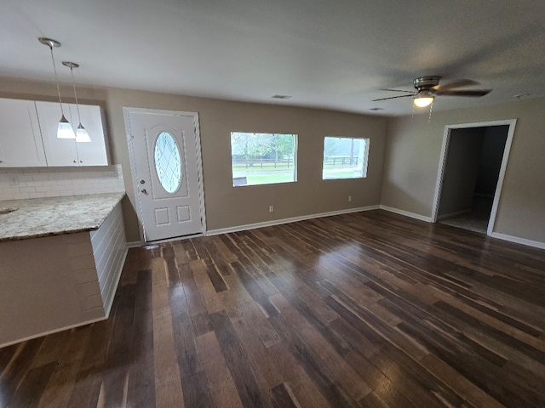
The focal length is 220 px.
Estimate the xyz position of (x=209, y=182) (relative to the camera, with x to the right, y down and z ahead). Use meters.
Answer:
(-1.14, -0.39, 4.03)

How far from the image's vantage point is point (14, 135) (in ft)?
8.63

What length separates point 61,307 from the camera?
194cm

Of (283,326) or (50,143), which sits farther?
(50,143)

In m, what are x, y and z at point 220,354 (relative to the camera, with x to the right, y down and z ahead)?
(-0.41, 1.17, 1.73)

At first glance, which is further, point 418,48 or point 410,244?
point 410,244

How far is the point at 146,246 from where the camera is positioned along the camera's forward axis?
3719 mm

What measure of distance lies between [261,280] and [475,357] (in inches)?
78.5

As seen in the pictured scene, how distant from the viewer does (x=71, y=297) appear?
1.96 metres

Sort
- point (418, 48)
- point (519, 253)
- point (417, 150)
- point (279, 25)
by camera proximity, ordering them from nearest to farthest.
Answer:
point (279, 25) → point (418, 48) → point (519, 253) → point (417, 150)

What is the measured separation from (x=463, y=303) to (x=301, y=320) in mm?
1748

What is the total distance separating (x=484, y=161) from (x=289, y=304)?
30.0 ft

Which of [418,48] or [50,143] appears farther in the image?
[50,143]

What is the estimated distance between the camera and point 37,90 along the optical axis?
281 centimetres

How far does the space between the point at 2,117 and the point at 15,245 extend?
6.31 feet

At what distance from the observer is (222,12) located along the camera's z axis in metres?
1.43

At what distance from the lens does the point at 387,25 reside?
1.57 meters

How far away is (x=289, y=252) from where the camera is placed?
11.6ft

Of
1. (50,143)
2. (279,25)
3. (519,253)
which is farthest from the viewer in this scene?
(519,253)

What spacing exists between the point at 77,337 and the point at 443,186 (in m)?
6.44

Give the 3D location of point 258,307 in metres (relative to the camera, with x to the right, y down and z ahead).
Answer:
(-0.14, 1.05, 2.26)

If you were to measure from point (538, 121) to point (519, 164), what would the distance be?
0.68 m

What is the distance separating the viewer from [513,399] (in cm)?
141
